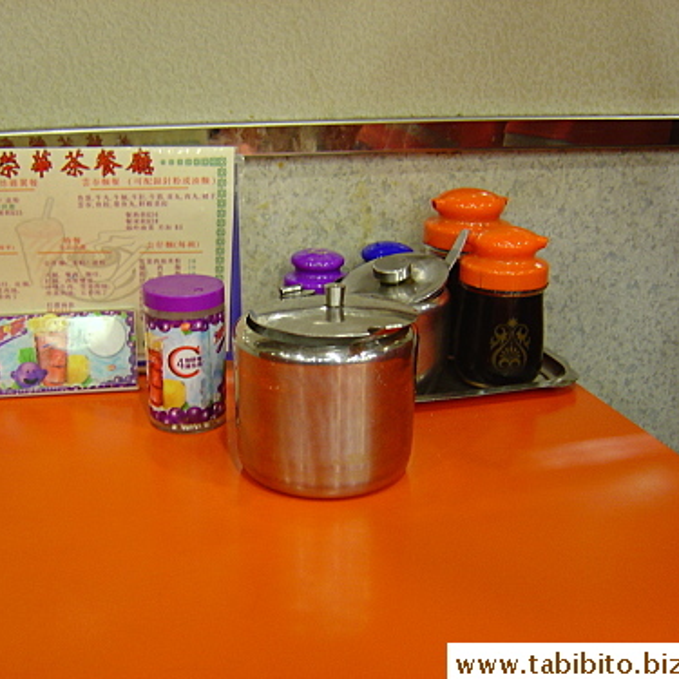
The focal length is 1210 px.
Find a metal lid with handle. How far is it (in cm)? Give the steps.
Position in the image: (332, 317)
Opposite edges: (247, 323), (415, 314)
Size in pixels = √((415 − 247)² + (323 − 314)²) = 168 px
True size ≈ 11.3 cm
Distance = focal length × true size ÷ size in pixels = 1210 × 11.3 ÷ 168 = 81.4 cm
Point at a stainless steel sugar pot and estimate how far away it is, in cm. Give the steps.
Position in the image: (326, 393)
Opposite edges: (308, 497), (344, 288)
Size in pixels = √((344 − 308)² + (497 − 288)²) = 212 px
True size ≈ 13.9 cm
Distance = focal length × true size ÷ size in pixels = 1210 × 13.9 ÷ 212 = 79.3 cm
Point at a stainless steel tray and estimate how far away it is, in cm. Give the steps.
Position in the image: (462, 390)
Opposite edges: (417, 393), (576, 373)
Size in pixels = √((576 − 417)² + (393 − 373)²) = 160 px
True size ≈ 12.8 cm
Distance = focal length × true size ÷ size in pixels = 1210 × 12.8 ÷ 160 = 96.8 cm
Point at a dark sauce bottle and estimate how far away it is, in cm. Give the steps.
Position in the image: (451, 225)
Opposite edges: (451, 353), (469, 187)
Size in pixels = √((469 − 451)² + (353 − 187)²) = 167 px
True size ≈ 13.4 cm
Distance = focal length × true size ÷ size in pixels = 1210 × 13.4 ÷ 167 = 97.1 cm
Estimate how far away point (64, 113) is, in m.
0.957
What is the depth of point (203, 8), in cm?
94.6
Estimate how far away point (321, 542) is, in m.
0.769
